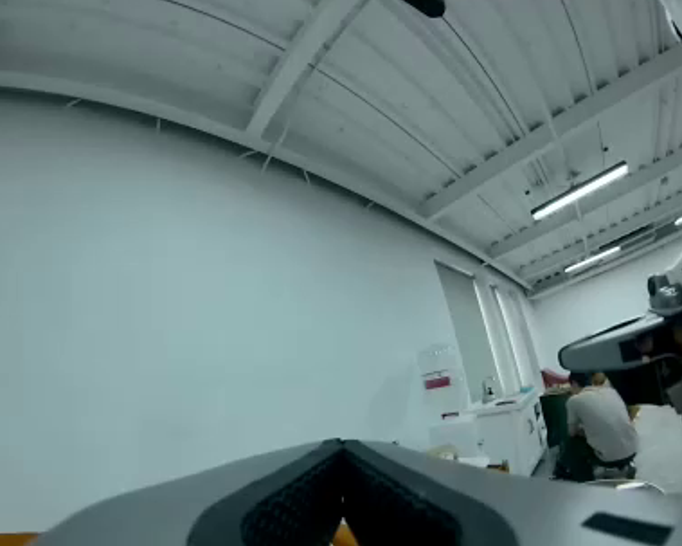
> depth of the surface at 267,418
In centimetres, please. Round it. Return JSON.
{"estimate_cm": 115}
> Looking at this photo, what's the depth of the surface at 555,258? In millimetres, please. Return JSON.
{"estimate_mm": 4647}
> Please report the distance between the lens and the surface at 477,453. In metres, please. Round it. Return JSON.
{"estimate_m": 1.33}
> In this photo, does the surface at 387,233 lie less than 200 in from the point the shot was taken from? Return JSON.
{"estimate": true}
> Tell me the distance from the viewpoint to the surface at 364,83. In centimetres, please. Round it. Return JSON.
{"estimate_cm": 173}
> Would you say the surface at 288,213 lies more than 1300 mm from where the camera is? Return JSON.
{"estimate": true}
